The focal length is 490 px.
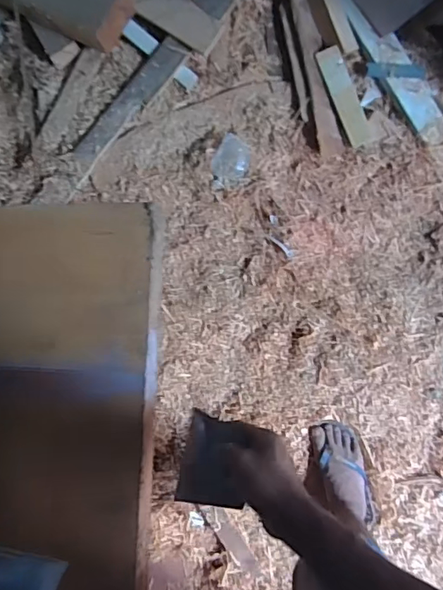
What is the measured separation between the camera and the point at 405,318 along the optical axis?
1226 mm

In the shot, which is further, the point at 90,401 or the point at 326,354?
the point at 326,354

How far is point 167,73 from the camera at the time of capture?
3.969 feet

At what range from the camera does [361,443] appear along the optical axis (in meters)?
1.211

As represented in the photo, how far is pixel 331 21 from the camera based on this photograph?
3.901 ft

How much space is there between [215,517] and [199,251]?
66.9cm

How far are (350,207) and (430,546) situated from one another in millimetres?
872

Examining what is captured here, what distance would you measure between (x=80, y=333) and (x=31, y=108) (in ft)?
2.820

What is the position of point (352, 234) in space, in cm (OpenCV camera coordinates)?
(32.3, -14.9, 121.4)

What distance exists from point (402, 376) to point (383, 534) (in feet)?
1.307

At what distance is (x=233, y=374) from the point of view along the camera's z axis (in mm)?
1234

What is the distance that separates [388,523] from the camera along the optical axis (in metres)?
1.218

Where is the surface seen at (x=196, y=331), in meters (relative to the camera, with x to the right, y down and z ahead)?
(-0.061, 0.089, 1.207)

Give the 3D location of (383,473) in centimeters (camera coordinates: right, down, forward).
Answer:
(40.4, 44.6, 121.5)

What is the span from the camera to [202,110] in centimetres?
121.7

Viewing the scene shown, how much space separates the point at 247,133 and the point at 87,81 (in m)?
0.411

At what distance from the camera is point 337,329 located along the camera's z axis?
1.206 meters

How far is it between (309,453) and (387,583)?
0.842 metres

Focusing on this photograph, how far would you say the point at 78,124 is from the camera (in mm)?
1210
